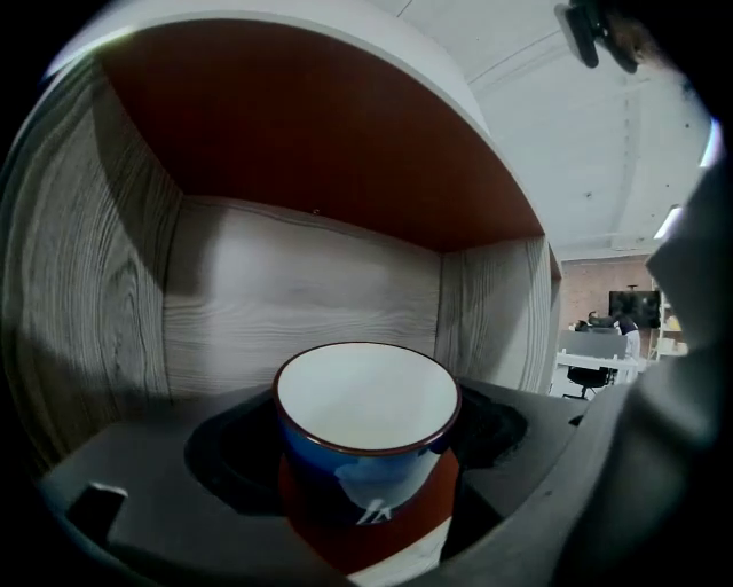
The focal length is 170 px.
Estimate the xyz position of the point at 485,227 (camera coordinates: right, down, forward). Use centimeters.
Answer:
(10.8, -6.0, 13.4)

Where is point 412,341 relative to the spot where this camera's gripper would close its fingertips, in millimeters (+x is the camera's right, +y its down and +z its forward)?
(51, 6, 99)

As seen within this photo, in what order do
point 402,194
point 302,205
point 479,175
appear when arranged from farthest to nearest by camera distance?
1. point 302,205
2. point 402,194
3. point 479,175

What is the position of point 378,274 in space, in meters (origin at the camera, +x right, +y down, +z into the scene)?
(0.013, -0.021, 0.186)

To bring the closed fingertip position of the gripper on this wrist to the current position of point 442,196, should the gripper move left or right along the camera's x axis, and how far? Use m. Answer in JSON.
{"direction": "right", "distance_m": 0.044}

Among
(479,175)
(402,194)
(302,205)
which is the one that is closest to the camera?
(479,175)

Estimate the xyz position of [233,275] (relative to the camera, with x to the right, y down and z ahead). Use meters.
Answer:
(-0.111, -0.015, 0.123)

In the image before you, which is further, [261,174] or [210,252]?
[210,252]

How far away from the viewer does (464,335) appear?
7.38 inches

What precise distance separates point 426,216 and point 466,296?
0.114m

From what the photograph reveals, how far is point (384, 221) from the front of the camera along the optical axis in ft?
0.516

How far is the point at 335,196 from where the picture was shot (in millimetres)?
120

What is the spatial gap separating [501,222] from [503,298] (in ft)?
0.256

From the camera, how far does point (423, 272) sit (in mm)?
217

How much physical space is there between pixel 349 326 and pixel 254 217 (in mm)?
135

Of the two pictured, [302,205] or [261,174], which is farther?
[302,205]

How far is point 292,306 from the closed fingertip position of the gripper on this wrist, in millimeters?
92

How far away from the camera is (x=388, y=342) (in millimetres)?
193

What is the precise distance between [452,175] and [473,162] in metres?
0.015

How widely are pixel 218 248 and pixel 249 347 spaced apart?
0.089 m

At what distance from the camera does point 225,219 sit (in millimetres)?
116

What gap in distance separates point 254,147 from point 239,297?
111mm

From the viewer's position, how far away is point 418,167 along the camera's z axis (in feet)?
0.264

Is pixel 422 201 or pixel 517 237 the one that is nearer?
pixel 422 201

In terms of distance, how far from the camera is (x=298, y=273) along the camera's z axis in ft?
0.486

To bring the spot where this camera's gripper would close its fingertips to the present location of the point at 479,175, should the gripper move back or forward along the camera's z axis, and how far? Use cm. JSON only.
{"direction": "back", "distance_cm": 3.5}

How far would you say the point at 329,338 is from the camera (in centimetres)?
16.2
